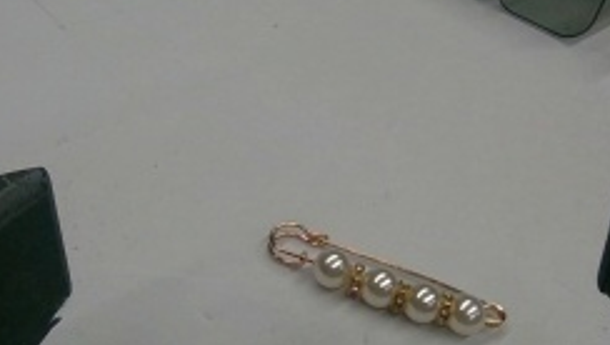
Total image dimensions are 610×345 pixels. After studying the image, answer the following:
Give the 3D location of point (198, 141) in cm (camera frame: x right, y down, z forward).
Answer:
(-4.1, -1.2, 21.2)

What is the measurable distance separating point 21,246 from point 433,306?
114 mm

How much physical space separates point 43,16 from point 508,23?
9.64 inches

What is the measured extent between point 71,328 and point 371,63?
18.0cm

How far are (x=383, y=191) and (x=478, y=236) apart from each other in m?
0.04

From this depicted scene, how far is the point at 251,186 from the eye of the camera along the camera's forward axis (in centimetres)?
19.6

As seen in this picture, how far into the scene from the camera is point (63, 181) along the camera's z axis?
0.19 metres

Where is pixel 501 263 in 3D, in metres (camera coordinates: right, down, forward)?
(0.065, 0.030, 0.178)

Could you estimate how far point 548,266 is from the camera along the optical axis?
0.18 meters

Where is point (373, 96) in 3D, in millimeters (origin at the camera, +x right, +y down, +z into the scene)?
(31, -33, 245)

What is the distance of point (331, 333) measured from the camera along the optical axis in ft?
0.50

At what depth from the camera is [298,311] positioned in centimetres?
15.8

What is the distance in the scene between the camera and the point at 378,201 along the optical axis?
19.6cm

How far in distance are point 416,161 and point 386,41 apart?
9.3 centimetres

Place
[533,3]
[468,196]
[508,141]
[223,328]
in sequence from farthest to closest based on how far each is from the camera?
[533,3]
[508,141]
[468,196]
[223,328]

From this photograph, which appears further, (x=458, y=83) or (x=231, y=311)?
(x=458, y=83)

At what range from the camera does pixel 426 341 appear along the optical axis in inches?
6.04

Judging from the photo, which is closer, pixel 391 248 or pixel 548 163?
pixel 391 248

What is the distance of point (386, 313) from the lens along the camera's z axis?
16.0 cm

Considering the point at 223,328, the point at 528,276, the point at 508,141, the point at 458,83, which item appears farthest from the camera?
the point at 458,83

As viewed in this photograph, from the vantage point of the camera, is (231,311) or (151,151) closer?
(231,311)

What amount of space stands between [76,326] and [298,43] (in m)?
0.18

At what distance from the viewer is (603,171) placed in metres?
0.22
